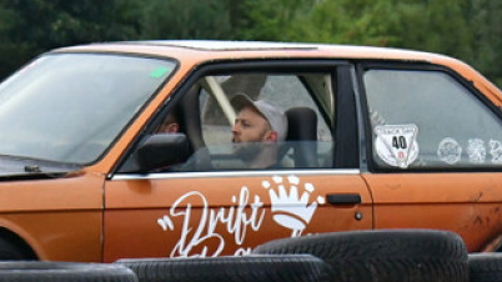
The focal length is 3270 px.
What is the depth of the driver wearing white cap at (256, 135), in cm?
1596.1
